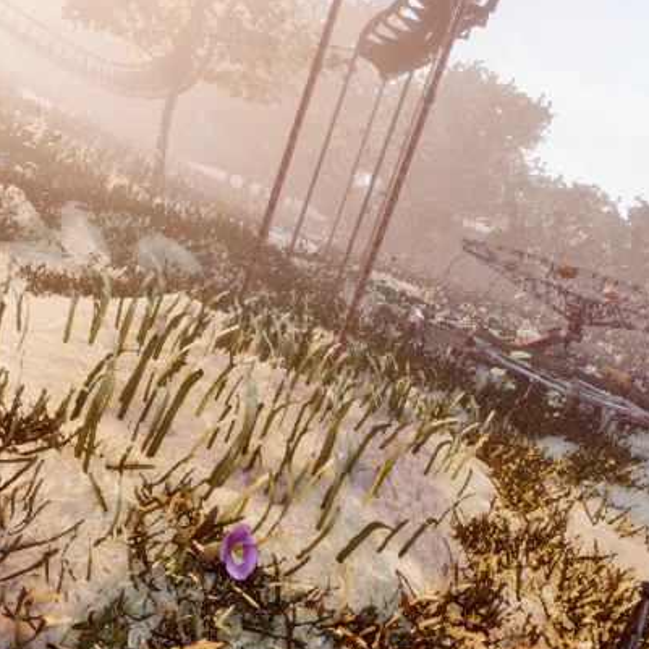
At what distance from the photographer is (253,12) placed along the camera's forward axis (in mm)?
23094

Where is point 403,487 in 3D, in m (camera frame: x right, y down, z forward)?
(1.07, 2.26, 7.39)

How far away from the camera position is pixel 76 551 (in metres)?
3.20

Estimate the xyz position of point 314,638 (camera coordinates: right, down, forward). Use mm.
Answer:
(-88, 2309, 3927)

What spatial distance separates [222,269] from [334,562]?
45.7ft

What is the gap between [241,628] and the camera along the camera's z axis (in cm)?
377

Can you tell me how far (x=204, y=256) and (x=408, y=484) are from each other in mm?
12439

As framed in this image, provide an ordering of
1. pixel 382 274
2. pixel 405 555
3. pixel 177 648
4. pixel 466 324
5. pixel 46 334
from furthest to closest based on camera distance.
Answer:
1. pixel 382 274
2. pixel 466 324
3. pixel 46 334
4. pixel 405 555
5. pixel 177 648

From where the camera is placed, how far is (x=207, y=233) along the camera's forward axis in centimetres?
1836

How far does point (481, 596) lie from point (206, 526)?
303 centimetres

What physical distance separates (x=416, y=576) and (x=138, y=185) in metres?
28.1

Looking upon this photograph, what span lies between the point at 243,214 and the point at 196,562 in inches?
1638

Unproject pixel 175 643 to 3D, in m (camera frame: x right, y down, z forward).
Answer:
(-0.94, 1.98, 3.27)

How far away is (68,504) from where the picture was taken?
11.3 feet

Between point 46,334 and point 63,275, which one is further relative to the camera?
point 63,275

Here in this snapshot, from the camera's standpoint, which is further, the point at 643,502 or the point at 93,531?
the point at 643,502

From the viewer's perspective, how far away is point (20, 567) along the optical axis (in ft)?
9.66

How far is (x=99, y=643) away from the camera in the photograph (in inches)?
116

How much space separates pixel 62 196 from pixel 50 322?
9909 mm

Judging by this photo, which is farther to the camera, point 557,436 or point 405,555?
point 557,436

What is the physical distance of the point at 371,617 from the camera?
4.20 meters

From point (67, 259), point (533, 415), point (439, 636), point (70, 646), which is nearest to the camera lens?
point (70, 646)

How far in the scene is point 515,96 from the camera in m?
70.5
